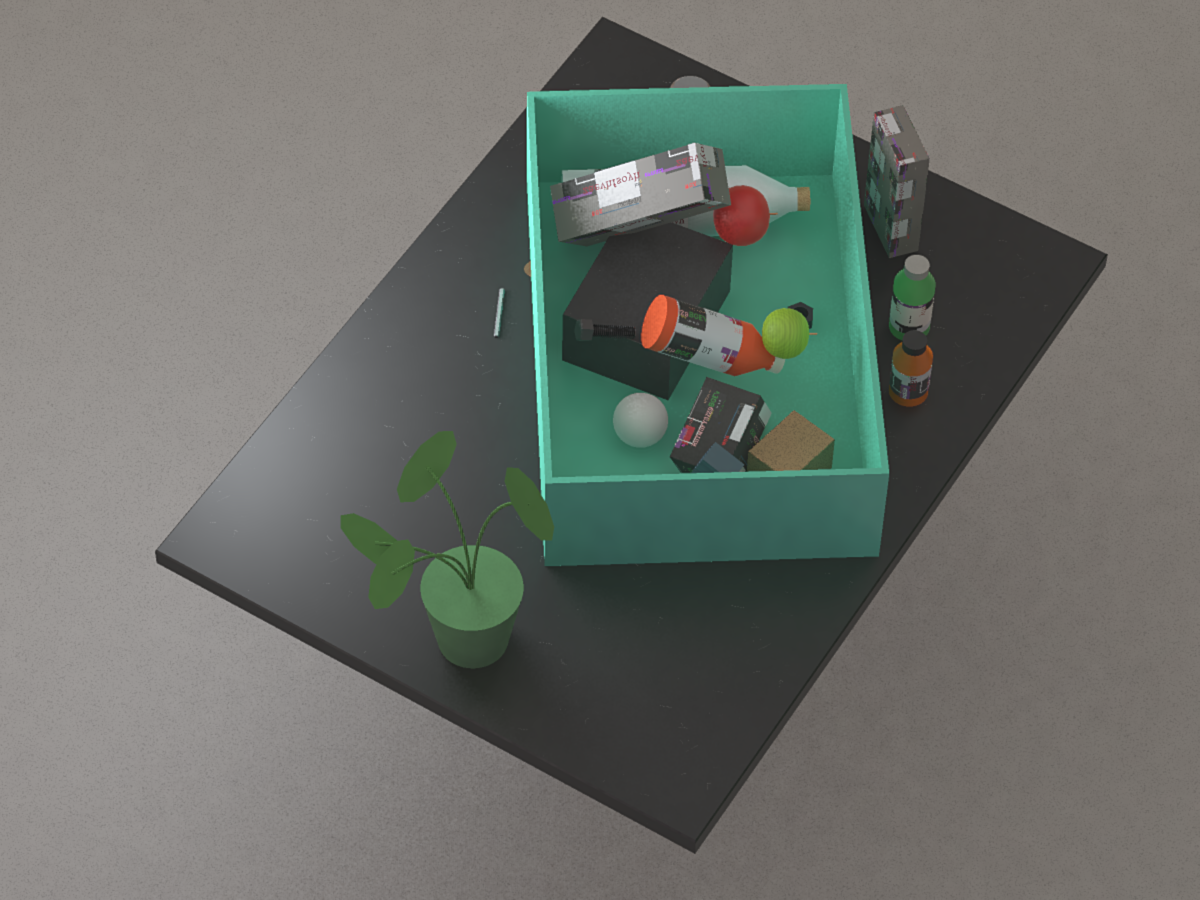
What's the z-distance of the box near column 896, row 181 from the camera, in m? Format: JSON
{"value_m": 4.89}
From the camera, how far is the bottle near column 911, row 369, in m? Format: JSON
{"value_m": 4.81}
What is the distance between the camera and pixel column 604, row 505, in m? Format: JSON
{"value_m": 4.63}
